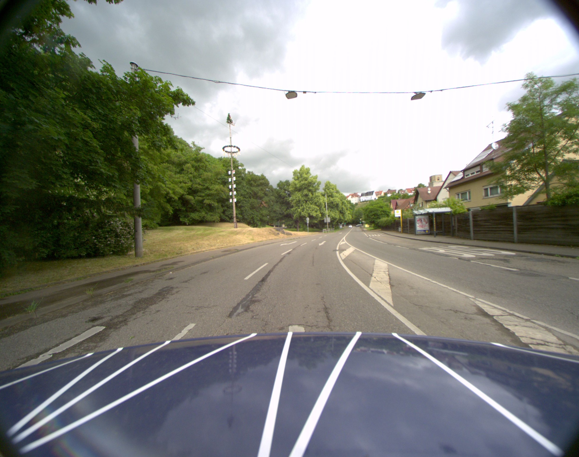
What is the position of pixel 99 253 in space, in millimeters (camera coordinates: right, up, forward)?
(-9047, -1080, 9618)

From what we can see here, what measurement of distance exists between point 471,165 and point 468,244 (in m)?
21.8

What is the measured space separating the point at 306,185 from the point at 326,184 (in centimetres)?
1940

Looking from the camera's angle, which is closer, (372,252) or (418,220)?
(372,252)

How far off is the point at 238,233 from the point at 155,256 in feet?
47.4

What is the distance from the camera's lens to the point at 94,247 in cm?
969

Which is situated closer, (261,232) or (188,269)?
(188,269)

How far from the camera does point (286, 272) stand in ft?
25.6

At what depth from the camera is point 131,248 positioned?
419 inches

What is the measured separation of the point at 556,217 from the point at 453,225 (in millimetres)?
8564

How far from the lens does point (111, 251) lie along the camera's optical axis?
10.3 meters

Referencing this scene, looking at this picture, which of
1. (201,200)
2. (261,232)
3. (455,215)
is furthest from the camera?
(201,200)

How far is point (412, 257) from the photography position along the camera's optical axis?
34.4 feet

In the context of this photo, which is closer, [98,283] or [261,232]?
[98,283]

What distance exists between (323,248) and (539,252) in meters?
10.7

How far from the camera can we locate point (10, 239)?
217 inches

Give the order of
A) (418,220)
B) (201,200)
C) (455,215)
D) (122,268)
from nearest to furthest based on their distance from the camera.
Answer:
1. (122,268)
2. (455,215)
3. (418,220)
4. (201,200)

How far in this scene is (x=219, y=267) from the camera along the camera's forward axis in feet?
29.7

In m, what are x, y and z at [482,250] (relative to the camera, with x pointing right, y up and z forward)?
(10.23, -1.08, 10.84)

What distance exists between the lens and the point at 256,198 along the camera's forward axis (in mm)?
63091

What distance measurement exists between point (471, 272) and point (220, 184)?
44738mm

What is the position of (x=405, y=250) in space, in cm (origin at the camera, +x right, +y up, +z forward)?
(764, -128, 1351)

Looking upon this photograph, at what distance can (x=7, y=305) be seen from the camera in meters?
4.77
